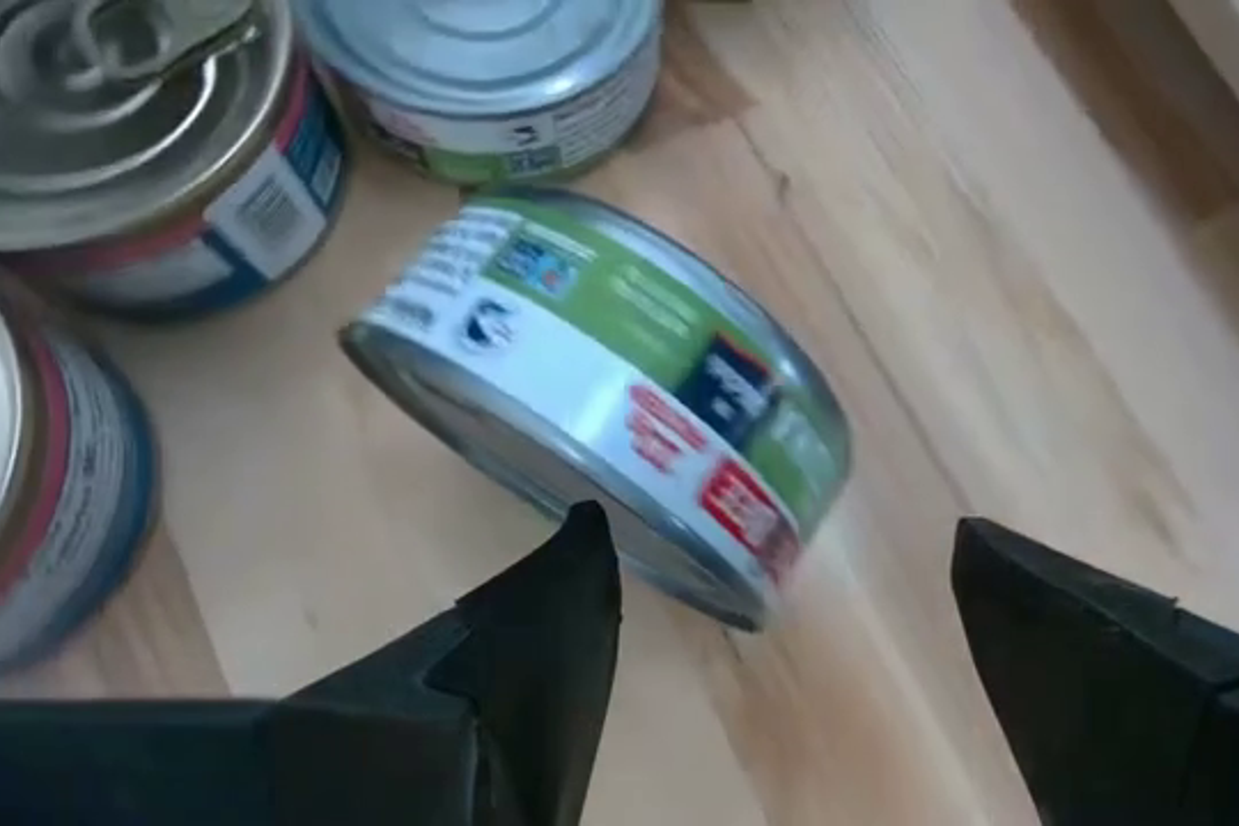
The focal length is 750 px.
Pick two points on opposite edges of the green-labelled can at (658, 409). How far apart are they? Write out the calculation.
True span ≈ 7.0 cm
Edge pixels: (418, 250), (824, 519)
Span in pixels = sqrt((824 - 418)^2 + (519 - 250)^2) = 487 px
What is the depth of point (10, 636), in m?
0.13
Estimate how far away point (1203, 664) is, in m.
0.06
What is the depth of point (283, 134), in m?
0.15
